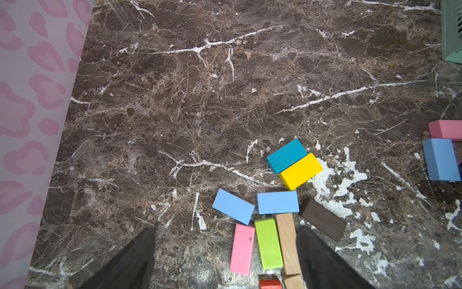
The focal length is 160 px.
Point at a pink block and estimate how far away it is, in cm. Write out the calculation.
Pixel: (244, 233)
Edges: (232, 248), (252, 251)
Size in the image = √((252 − 232)² + (251 − 248)²) = 20 px
Real size ≈ 2.9 cm
Distance from the camera = focal length × real size / size in the image = 160 × 2.9 / 20 = 23.2 cm
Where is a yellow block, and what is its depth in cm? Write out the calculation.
Pixel: (304, 170)
Edges: (284, 183), (317, 160)
Size in the image = √((317 − 284)² + (183 − 160)²) = 40 px
Real size ≈ 6.3 cm
Distance from the camera = focal length × real size / size in the image = 160 × 6.3 / 40 = 25.2 cm
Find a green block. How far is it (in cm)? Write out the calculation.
Pixel: (265, 225)
Edges: (258, 245), (279, 241)
Size in the image = √((279 − 258)² + (245 − 241)²) = 21 px
Real size ≈ 3.0 cm
Distance from the camera = focal length × real size / size in the image = 160 × 3.0 / 21 = 22.9 cm
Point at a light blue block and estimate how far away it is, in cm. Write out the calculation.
Pixel: (228, 204)
Edges: (215, 197), (251, 215)
Size in the image = √((251 − 215)² + (215 − 197)²) = 40 px
Real size ≈ 6.0 cm
Distance from the camera = focal length × real size / size in the image = 160 × 6.0 / 40 = 24.0 cm
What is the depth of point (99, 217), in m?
0.272
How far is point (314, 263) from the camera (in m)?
0.081
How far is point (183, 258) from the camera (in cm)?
25.1
